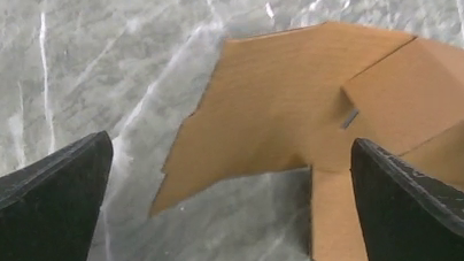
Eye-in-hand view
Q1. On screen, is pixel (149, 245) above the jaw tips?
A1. no

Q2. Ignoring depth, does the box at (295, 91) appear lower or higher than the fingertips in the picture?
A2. higher

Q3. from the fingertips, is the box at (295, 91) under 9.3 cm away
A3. yes

